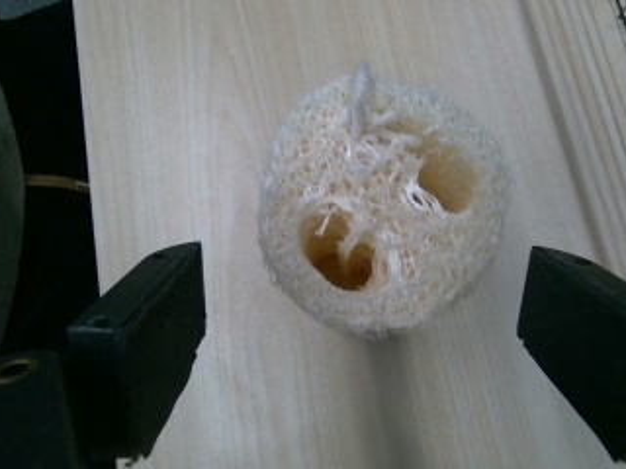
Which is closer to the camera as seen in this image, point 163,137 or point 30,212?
point 163,137

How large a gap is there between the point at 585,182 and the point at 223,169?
0.152 meters

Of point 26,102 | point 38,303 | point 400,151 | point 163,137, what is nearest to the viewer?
point 400,151

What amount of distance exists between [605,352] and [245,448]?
14.2cm

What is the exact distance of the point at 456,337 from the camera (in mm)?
168

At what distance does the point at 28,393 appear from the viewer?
0.056m

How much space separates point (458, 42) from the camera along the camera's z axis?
18.7 centimetres

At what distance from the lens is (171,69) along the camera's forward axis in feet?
0.659

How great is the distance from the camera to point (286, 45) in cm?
19.6

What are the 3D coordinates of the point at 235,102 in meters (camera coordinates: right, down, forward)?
(-0.035, -0.060, 0.194)

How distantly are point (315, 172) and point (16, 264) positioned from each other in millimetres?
275

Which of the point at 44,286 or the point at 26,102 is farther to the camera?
the point at 26,102

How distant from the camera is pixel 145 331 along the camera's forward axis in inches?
2.72

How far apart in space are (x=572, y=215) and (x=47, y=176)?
33.5 centimetres

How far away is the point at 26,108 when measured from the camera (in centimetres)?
31.7

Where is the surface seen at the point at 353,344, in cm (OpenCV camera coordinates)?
(1.6, 4.5, 17.2)

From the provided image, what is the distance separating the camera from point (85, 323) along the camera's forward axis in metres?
0.064
